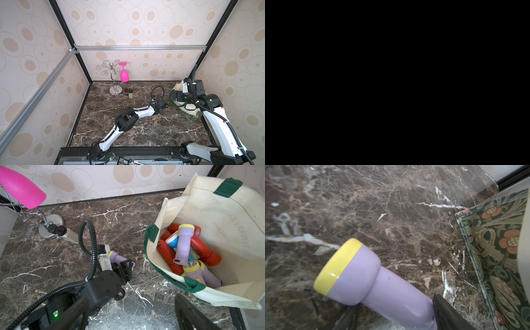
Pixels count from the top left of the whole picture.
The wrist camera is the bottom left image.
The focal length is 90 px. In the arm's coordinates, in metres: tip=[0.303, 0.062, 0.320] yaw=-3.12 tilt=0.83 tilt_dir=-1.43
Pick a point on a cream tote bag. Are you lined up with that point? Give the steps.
Cream tote bag: at (215, 207)
Going straight down, the gripper lands at: (142, 288)
Gap right in the image ≈ 0.226 m
Gap up in the image ≈ 0.212 m
Image right, in the arm's axes = (cos(yaw), sin(yaw)) = (cos(-3.12), sin(-3.12)) = (-1.000, -0.022)
Image up, in the arm's axes = (-sin(yaw), cos(yaw)) = (0.022, -1.000)
Move = gap right × image right + gap up × image up = 0.226 × (-1.000, -0.022) + 0.212 × (0.022, -1.000) = (-0.221, -0.217) m
New position = tip + move = (0.303, 0.062) + (-0.221, -0.217) = (0.082, -0.155) m
Distance to move = √((-0.221)² + (-0.217)²) = 0.310 m
Lined up (within 0.02 m)? 0.310 ≥ 0.02, so no
